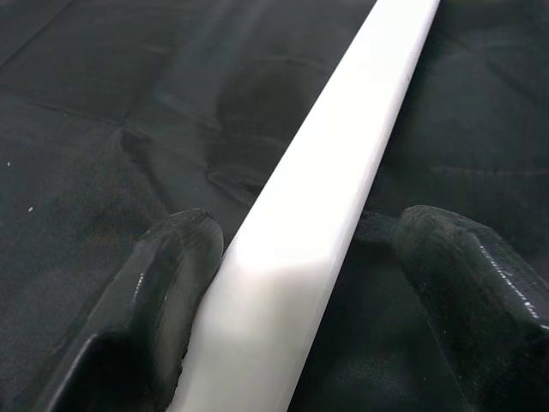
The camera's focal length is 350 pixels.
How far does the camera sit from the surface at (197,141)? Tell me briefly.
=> About 14.9cm from the camera.
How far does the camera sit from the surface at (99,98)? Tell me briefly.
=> About 17.1cm from the camera.
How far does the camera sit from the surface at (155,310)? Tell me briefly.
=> About 6.3cm from the camera.
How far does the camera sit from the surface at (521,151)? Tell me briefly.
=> About 13.1cm from the camera.
